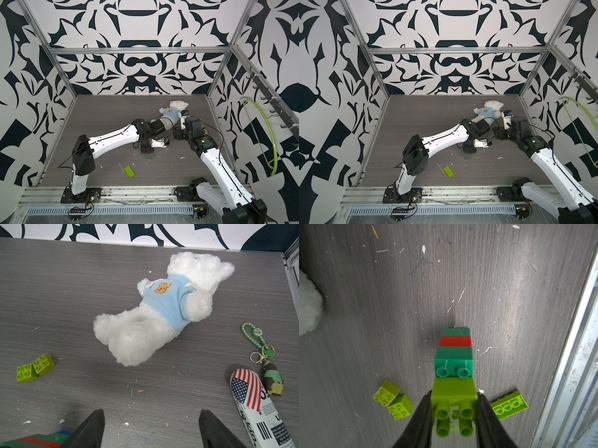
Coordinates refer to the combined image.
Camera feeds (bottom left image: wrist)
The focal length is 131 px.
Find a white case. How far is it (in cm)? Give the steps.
Pixel: (264, 425)
Opposite edges: (244, 425), (276, 408)
Size in pixels = sqrt((276 - 244)**2 + (425 - 408)**2) = 36 px
True size ~ 6.3 cm
Distance from the camera = focal length * true size / size in pixels = 131 * 6.3 / 36 = 22.9 cm
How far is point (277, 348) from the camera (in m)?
0.303
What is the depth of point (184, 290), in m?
0.254
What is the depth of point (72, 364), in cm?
31.8
